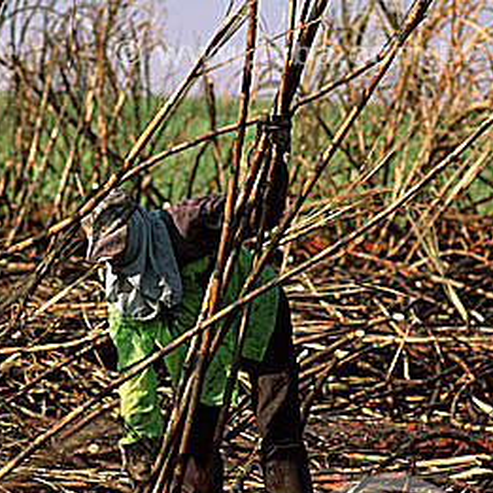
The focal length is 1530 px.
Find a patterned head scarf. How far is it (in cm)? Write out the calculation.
Position in the image: (133, 257)
Edge pixels: (108, 195), (157, 314)
Apparent size = sqrt((157 - 108)^2 + (314 - 195)^2) = 129 px
Real size ≈ 40.8 cm
Distance = focal length * real size / apparent size = 1530 * 40.8 / 129 = 483.9 cm
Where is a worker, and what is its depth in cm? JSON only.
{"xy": [163, 314], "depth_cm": 495.5}
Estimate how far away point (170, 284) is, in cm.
487.2
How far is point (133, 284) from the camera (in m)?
4.889
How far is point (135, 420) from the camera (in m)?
4.905
